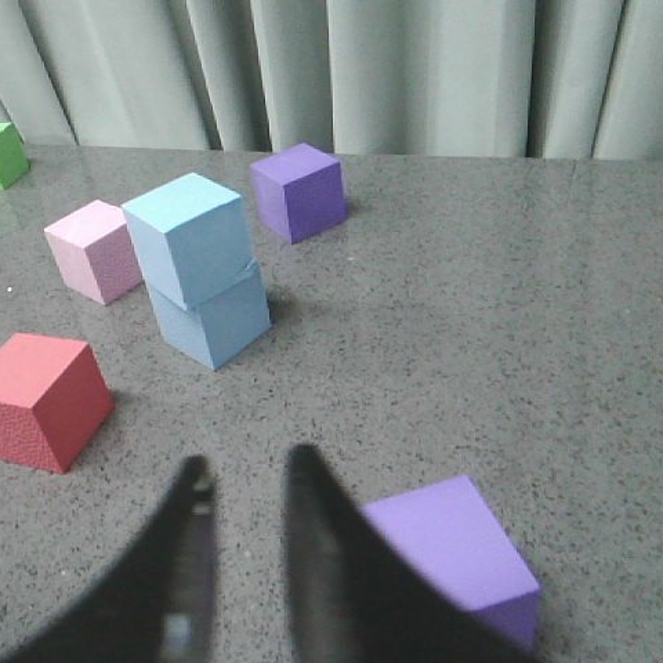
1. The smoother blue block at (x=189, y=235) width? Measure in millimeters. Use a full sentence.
To grasp the smoother blue block at (x=189, y=235), the gripper must open about 82 millimeters.
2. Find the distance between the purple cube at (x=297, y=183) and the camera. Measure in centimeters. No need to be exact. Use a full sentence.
The estimated depth of the purple cube at (x=297, y=183) from the camera is 58 centimeters.
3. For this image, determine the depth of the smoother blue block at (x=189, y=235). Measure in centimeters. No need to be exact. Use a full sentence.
The camera sees the smoother blue block at (x=189, y=235) at a depth of 43 centimeters.
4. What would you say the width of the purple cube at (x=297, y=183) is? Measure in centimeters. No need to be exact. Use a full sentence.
A grasp on the purple cube at (x=297, y=183) requires a jaw opening of about 8 centimeters.
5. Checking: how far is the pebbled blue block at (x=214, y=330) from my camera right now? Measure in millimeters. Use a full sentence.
From where the picture was taken, the pebbled blue block at (x=214, y=330) is about 474 millimeters away.
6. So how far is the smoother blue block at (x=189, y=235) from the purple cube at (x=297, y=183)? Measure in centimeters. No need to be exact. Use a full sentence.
A straight line from the smoother blue block at (x=189, y=235) to the purple cube at (x=297, y=183) would be 18 centimeters long.
